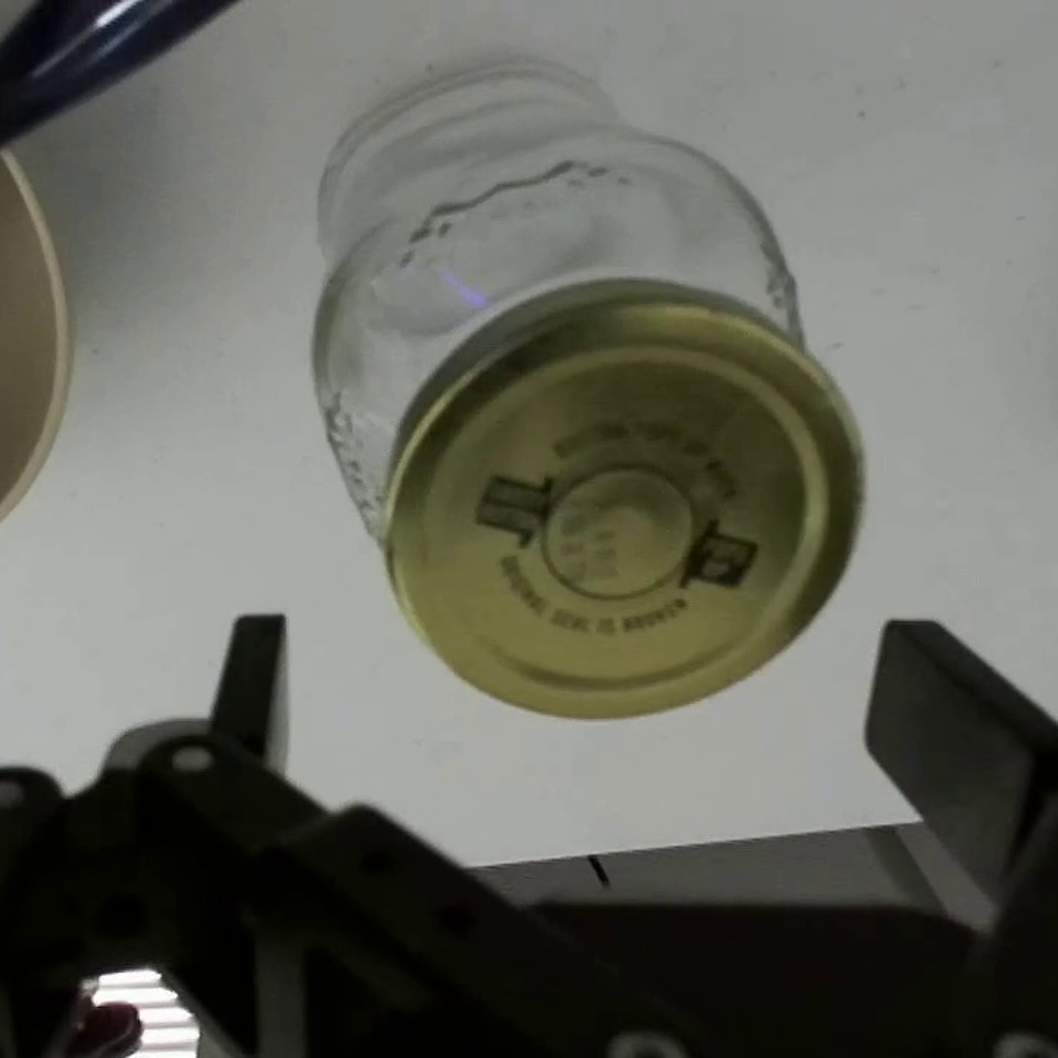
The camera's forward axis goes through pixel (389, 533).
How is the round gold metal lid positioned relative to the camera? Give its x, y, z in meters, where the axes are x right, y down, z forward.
0.031, -0.002, 0.141
